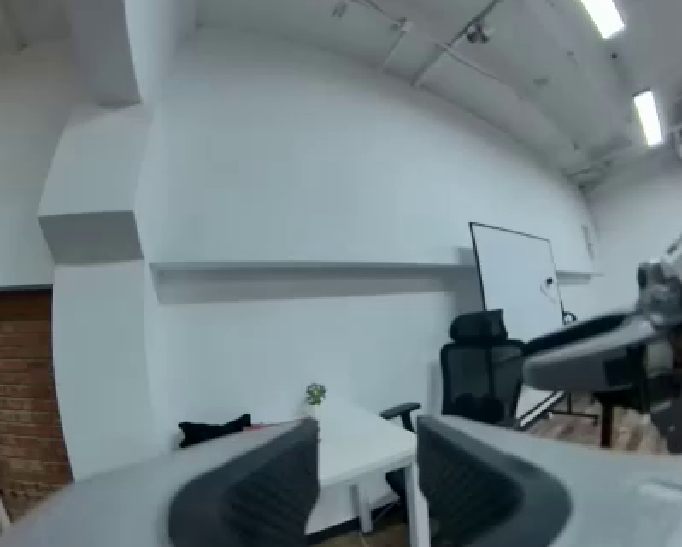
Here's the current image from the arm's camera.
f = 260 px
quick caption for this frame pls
A wrist or gripper camera view of a white-walled room with a white table, a black office chair and a whiteboard, with dark gripper fingers in the foreground.
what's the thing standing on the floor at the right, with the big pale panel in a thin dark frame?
It looks like a whiteboard on a stand.
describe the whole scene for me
It's an indoor space with tall white walls, exposed fittings on the ceiling and bright rectangular lights at the upper right. A white table with a small green plant sits near the wall, with a black mesh office chair and a whiteboard to its right. Gripper fingers fill the bottom of the view, part of a mechanical arm shows at the right edge, and there's some brick on the far left.
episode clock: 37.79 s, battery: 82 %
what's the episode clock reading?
The episode clock reads 37.79 s.
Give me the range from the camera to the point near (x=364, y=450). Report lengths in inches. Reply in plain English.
Depth: 27.0 inches.
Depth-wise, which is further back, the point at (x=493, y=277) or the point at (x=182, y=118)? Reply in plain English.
The point at (x=493, y=277) is the farther one.
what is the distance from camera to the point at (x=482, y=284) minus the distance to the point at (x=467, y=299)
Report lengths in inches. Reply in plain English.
-12.7 inches.
